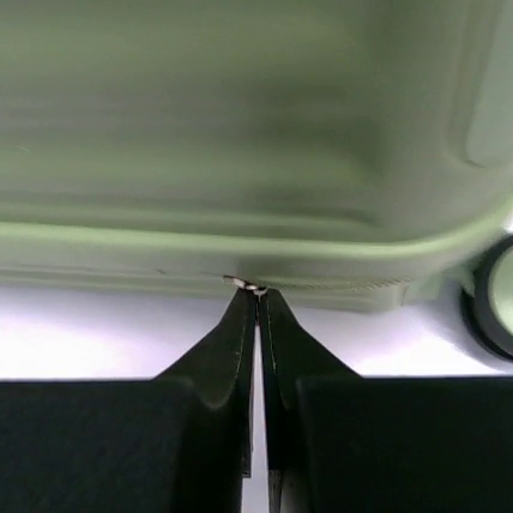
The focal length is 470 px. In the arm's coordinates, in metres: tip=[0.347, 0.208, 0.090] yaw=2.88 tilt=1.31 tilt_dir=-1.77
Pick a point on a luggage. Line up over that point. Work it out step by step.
Luggage: pixel (308, 118)
Going straight down, the gripper lands at: (258, 299)
Error right in the image ≈ 0.029 m
Error up in the image ≈ 0.004 m
Image right, in the arm's axes = (cos(yaw), sin(yaw)) = (cos(2.88), sin(2.88)) = (-0.966, 0.259)
Image up, in the arm's axes = (-sin(yaw), cos(yaw)) = (-0.259, -0.966)
Move = error right × image right + error up × image up = 0.029 × (-0.966, 0.259) + 0.004 × (-0.259, -0.966) = (-0.029, 0.004) m
Target = tip + move = (0.347, 0.208) + (-0.029, 0.004) = (0.318, 0.212) m
Distance to move = √((-0.029)² + 0.004²) = 0.029 m
Already lined up (within 0.02 m)? 0.029 ≥ 0.02, so no
